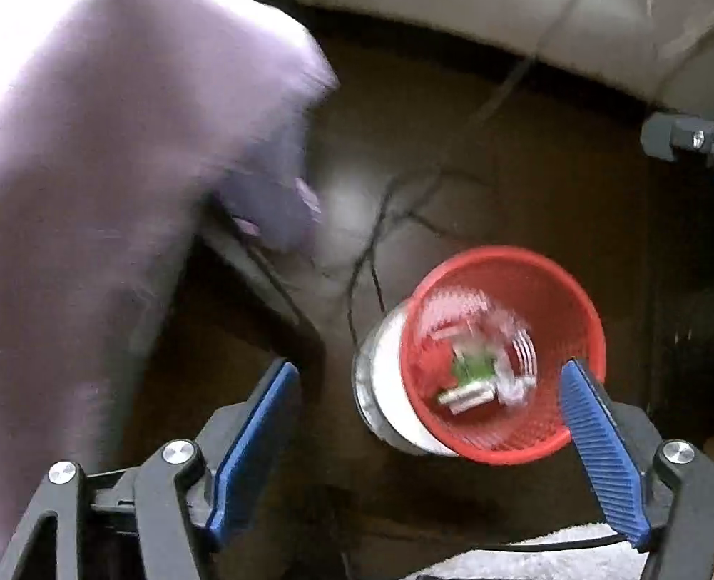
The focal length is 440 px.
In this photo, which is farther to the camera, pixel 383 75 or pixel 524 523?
pixel 383 75

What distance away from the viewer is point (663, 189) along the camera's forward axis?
0.884 meters

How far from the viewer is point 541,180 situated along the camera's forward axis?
2.942 feet

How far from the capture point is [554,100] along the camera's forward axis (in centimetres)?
95.5

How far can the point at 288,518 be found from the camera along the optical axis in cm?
73.7

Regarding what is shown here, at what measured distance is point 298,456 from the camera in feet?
2.520

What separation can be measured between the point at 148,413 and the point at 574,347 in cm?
77.7

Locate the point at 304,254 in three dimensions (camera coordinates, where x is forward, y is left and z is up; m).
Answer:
(0.865, 0.104, 0.069)

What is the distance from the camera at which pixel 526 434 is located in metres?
0.406

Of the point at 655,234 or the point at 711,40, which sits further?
the point at 655,234

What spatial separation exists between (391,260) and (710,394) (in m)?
0.772

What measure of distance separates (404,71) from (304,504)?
986 millimetres

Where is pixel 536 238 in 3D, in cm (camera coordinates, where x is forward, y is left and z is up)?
(86.2, -37.5, 10.5)

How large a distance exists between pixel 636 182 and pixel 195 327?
3.469 ft

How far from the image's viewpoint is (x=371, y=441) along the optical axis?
30.40 inches

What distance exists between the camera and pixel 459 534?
2.351 feet

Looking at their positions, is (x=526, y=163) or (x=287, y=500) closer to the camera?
(x=287, y=500)
